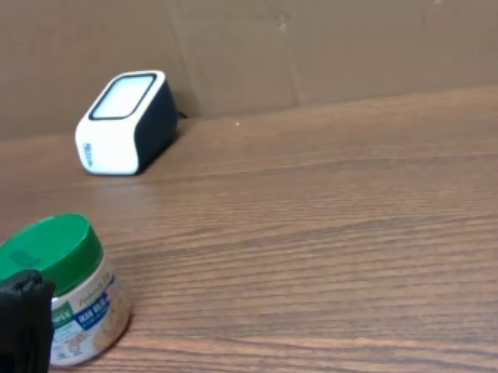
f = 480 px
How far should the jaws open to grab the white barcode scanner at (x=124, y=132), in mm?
116 millimetres
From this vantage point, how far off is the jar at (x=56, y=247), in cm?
31.3 centimetres
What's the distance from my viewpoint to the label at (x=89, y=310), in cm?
31.8 centimetres
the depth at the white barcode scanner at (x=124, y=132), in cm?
55.2 centimetres
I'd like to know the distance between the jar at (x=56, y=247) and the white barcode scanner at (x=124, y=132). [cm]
25.3 centimetres
